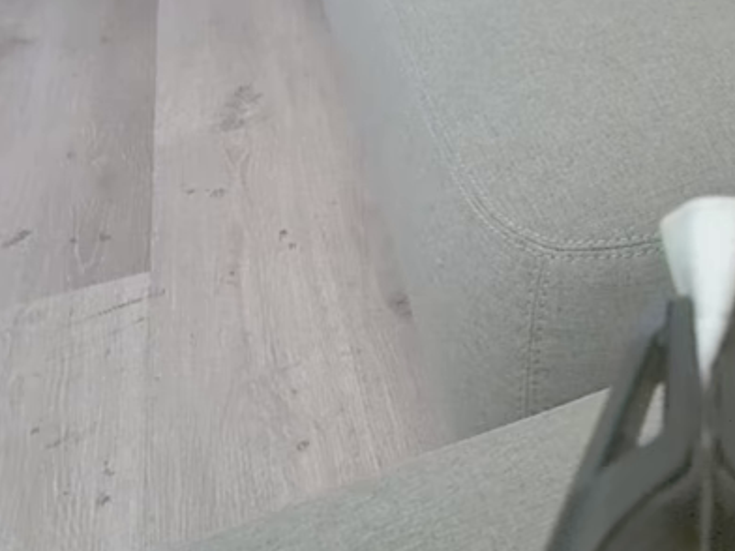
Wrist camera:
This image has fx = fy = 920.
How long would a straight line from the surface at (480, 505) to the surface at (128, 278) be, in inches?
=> roughly 34.6 in
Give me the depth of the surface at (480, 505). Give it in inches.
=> roughly 11.9 in
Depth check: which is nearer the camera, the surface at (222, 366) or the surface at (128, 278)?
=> the surface at (222, 366)
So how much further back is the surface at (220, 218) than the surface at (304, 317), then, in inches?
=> roughly 7.3 in
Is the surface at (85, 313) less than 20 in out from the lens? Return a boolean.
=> false
